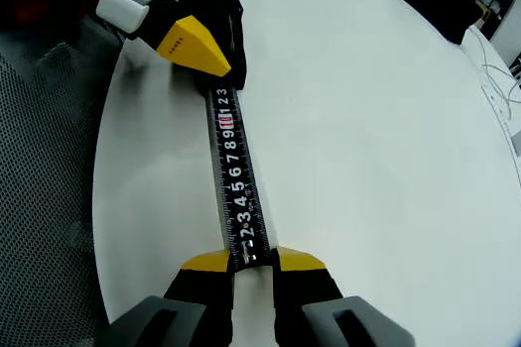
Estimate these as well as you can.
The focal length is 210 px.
Question: What does the tape measure measure across?
1. 1.2 cm
2. 2.4 cm
Answer: 2

Question: Depth to the tape measure, please.
1. 18.2 cm
2. 26.1 cm
3. 12.6 cm
4. 8.8 cm
Answer: 3

